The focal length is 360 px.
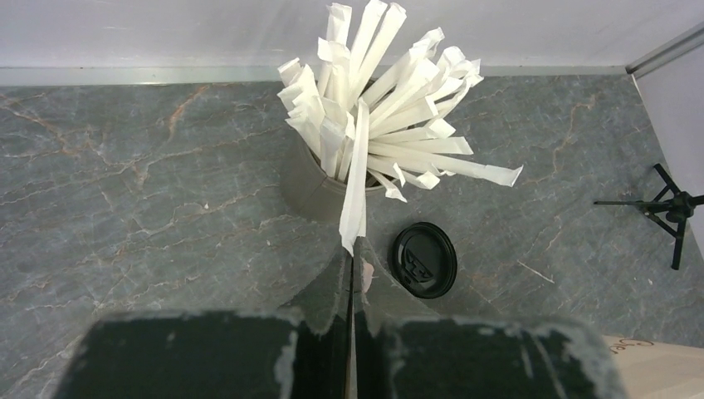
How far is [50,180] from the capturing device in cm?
36.1

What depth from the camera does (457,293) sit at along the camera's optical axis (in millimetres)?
470

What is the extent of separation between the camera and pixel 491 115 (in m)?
0.558

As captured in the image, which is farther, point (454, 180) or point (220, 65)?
point (454, 180)

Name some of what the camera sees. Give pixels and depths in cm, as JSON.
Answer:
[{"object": "grey straw cup", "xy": [310, 184], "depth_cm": 32.8}, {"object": "loose black lid", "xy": [425, 260], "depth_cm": 45.3}]

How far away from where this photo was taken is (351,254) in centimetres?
12.2

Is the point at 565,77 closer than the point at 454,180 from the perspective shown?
No

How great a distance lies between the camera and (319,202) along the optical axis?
1.166 feet

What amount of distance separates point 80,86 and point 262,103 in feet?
0.637

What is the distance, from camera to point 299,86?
0.220 metres

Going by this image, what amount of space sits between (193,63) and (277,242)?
0.240m

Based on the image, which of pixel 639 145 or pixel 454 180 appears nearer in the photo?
pixel 454 180

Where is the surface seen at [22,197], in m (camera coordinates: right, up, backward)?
(-0.331, 0.003, -0.351)

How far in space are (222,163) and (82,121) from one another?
0.487 ft

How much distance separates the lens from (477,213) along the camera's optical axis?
509 mm

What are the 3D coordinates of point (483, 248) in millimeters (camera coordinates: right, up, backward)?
(175, -66, -498)

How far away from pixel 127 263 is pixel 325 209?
21.1cm

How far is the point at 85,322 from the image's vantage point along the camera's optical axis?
1.124 feet
